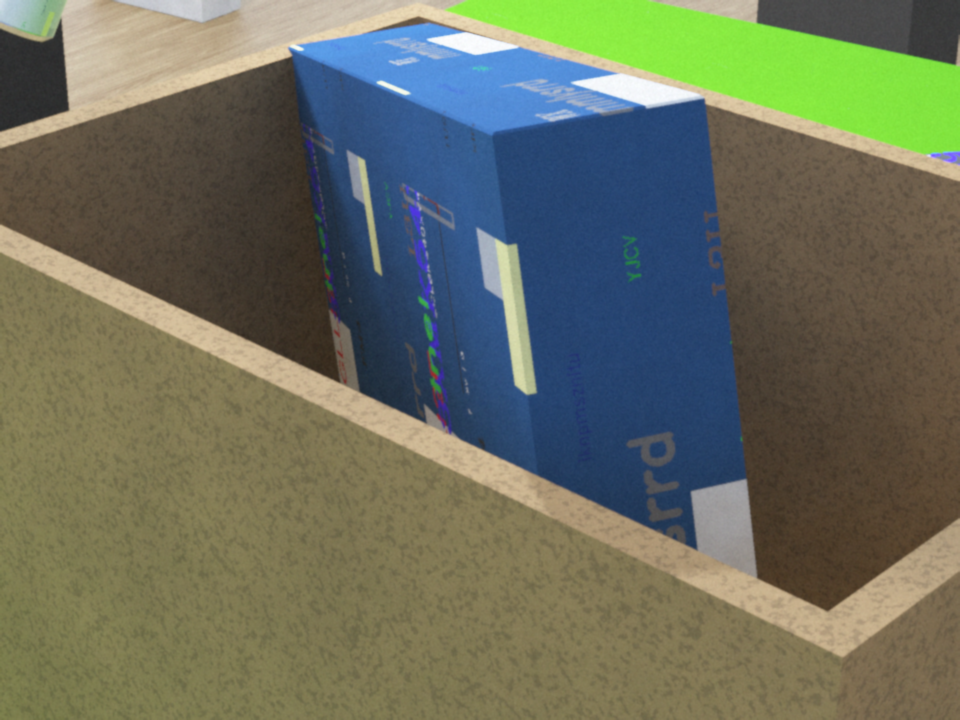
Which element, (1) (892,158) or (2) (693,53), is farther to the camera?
(2) (693,53)

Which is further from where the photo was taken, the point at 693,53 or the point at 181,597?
the point at 693,53

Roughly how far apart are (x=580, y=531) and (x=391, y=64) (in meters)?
0.247

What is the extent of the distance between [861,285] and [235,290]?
23.8 cm

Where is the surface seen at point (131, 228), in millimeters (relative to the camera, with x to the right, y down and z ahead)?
(-125, -47, 751)

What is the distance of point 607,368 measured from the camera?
1.765 ft

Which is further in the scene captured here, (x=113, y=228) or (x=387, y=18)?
(x=387, y=18)

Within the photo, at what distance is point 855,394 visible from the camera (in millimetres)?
738

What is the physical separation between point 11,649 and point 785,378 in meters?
0.287

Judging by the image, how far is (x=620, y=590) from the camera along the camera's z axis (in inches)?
19.04

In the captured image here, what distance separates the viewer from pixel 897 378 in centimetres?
72.3

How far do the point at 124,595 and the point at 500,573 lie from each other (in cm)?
17.2

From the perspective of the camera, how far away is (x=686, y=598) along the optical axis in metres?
0.469

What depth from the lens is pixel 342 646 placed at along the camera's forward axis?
56.8 centimetres

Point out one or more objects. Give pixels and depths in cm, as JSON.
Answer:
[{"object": "box", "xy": [532, 267], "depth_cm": 52.7}]

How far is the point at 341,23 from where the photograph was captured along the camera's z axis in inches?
160.42

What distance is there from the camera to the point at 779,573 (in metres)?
0.792

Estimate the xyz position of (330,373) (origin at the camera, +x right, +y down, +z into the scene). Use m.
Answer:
(-0.061, 0.005, 0.856)
